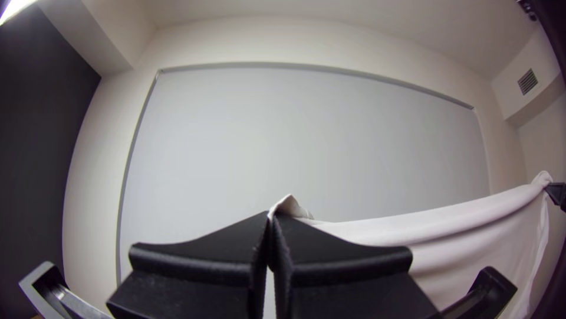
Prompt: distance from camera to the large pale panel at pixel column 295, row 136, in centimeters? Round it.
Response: From the viewpoint of this photo, the large pale panel at pixel column 295, row 136 is 72 cm away.

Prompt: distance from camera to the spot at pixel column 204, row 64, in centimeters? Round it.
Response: From the viewpoint of this photo, the spot at pixel column 204, row 64 is 87 cm away.

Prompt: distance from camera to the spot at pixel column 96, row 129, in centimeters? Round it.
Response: From the viewpoint of this photo, the spot at pixel column 96, row 129 is 88 cm away.

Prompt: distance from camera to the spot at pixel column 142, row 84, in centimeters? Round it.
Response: From the viewpoint of this photo, the spot at pixel column 142, row 84 is 92 cm away.

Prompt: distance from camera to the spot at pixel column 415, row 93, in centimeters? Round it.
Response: From the viewpoint of this photo, the spot at pixel column 415, row 93 is 73 cm away.

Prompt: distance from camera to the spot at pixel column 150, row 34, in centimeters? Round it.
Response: From the viewpoint of this photo, the spot at pixel column 150, row 34 is 105 cm away.

